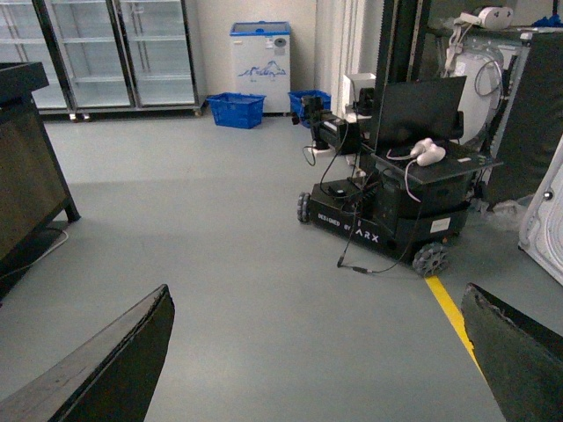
Q1. 140 mm: is pixel (528, 375) farther than that from the camera? Write 1 for yes and 0 for no.
A1. 0

Q2. what depth is pixel (408, 168) at
Give it in millimetres. Just the number.
A2. 1094

Q3. Report the point-to-point distance between pixel (508, 399) and pixel (98, 389). Give it in millimetres. Just the number.
A3. 91

Q4. I'd like the distance from the camera to pixel (98, 389). Give it in millimetres. Just the number.
A4. 68

Q5. Compute the depth of pixel (522, 353) in camera coordinates. Give it in millimetres. Just the number.
A5. 77

Q6. How far back from the lens is pixel (532, 352)? Give it in millimetres. Just the number.
A6. 74

Q7. How far does pixel (408, 168) sit from pixel (522, 353)? Give it in millimetres. Just the number.
A7. 1088

